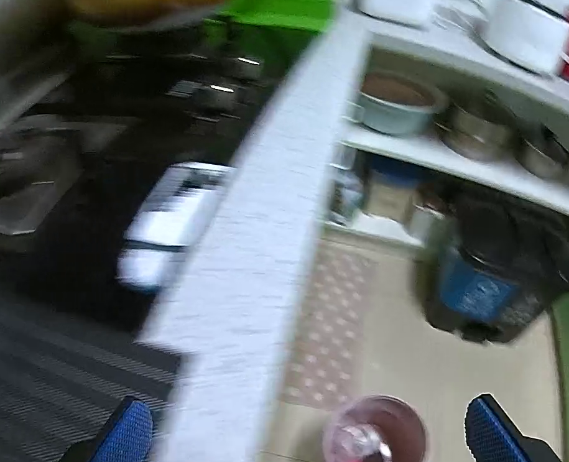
A string stretched from the point at (239,53) to the point at (309,345) would measure 82.2 cm.
From the viewpoint of this photo, the point at (239,53) is 60.3 cm away.
Between the point at (522,55) and the point at (244,345), the one that comes first in depth is the point at (244,345).
